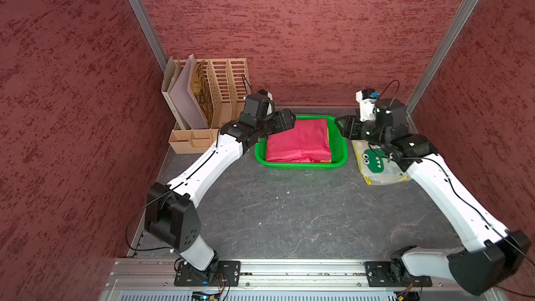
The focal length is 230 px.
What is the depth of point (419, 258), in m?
0.590
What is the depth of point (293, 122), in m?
0.772
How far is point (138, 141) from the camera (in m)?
0.882
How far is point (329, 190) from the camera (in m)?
0.941
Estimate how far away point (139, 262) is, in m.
0.784
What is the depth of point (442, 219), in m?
0.875
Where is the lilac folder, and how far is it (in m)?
(191, 116), 0.976 m
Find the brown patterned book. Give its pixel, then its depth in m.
(201, 89), 1.032 m
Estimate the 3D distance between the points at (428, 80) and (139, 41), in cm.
124.8
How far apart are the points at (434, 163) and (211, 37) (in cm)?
90.2
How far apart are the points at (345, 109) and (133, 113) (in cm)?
94.3
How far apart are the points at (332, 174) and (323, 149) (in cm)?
11.5
